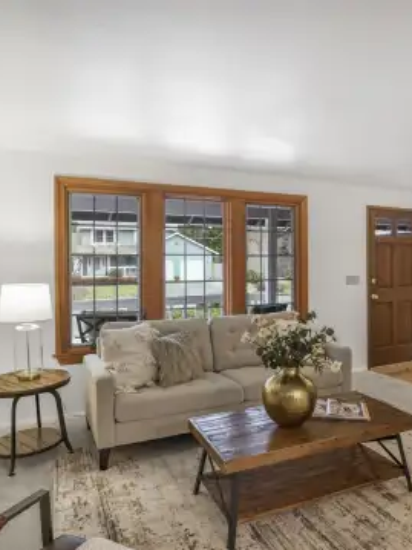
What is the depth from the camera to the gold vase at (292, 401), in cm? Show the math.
Opposite edges: (289, 367), (289, 427)
Actual span across the view ≈ 32.9 cm
Apparent span = 427 - 367 = 60 px
Focal length ≈ 440 px
Depth = focal length × actual span / apparent span = 440 × 32.9 / 60 = 241.3 cm
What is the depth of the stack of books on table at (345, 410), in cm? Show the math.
Opposite edges: (312, 413), (370, 418)
Actual span across the view ≈ 35.7 cm
Apparent span = √((370 - 312)² + (418 - 413)²) = 58 px
Depth = focal length × actual span / apparent span = 440 × 35.7 / 58 = 270.8 cm
